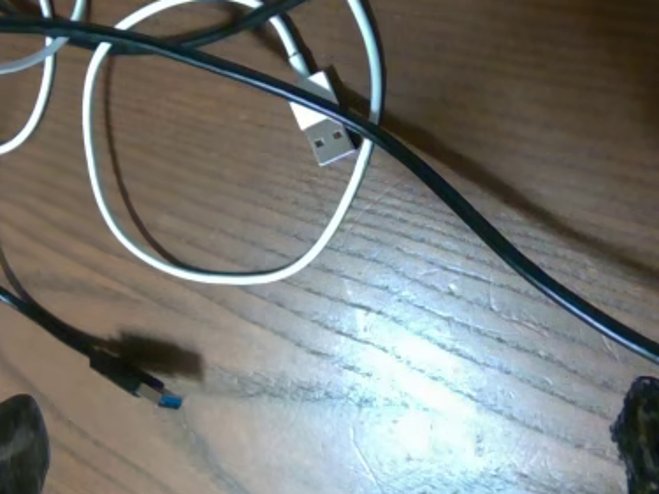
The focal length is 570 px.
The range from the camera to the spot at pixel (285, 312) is 195 mm.
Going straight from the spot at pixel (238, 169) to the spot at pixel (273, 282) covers 40 mm.
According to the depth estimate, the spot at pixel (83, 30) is 179 mm from the camera.
